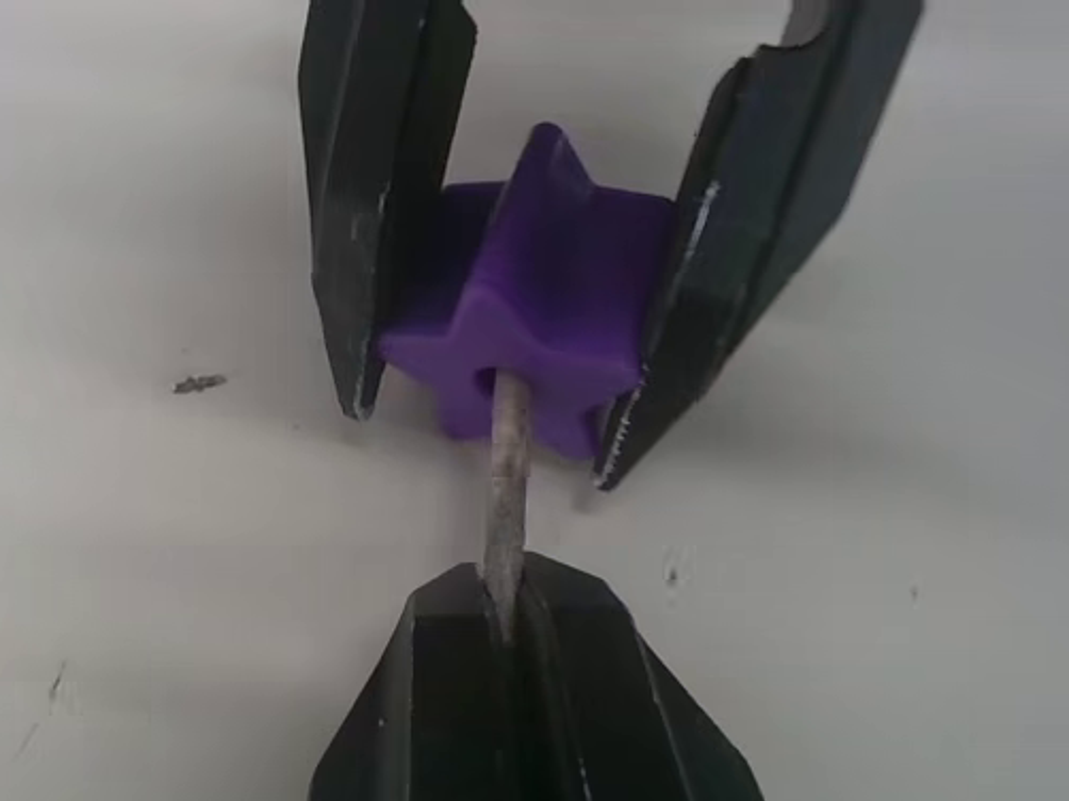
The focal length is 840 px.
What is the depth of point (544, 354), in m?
0.096
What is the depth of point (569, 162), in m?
0.104
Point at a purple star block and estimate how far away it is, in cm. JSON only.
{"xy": [535, 275], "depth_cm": 9.7}
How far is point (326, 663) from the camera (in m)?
0.103
